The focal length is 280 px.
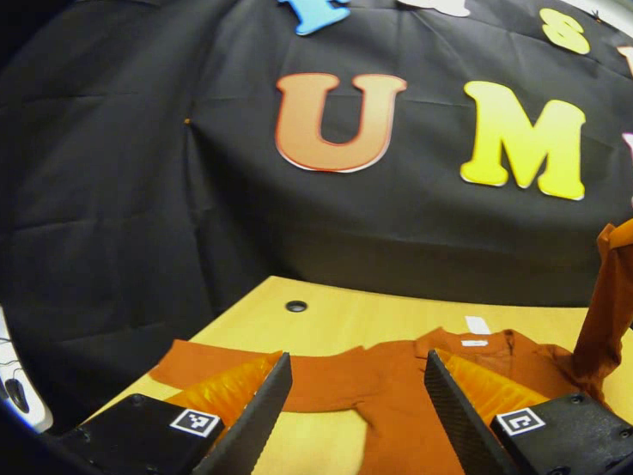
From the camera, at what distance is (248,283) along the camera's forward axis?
769mm

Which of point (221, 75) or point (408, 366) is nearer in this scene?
point (408, 366)

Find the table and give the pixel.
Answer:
(296, 453)

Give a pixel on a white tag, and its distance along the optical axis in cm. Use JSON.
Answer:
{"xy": [477, 325], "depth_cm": 48.6}

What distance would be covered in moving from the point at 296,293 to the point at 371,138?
0.44 m

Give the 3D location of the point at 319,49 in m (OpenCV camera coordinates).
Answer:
(-0.018, -0.550, 0.555)

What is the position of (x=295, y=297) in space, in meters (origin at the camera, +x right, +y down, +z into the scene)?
(-0.052, 0.157, 0.621)

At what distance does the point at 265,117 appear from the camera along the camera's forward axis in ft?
2.08

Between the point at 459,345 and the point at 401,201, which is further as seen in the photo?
the point at 401,201

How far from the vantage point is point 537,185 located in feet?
1.50

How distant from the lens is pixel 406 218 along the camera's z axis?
576 millimetres

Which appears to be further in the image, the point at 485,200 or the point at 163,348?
the point at 163,348

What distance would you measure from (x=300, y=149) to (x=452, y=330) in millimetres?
568

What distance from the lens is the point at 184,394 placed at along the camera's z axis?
8.2cm

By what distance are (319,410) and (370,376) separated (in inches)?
4.12

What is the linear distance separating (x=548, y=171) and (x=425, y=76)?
0.38 meters

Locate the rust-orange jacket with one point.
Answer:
(399, 445)

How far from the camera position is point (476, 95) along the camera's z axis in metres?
0.45

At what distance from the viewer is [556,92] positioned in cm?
37.1

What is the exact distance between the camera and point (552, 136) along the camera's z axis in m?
0.41
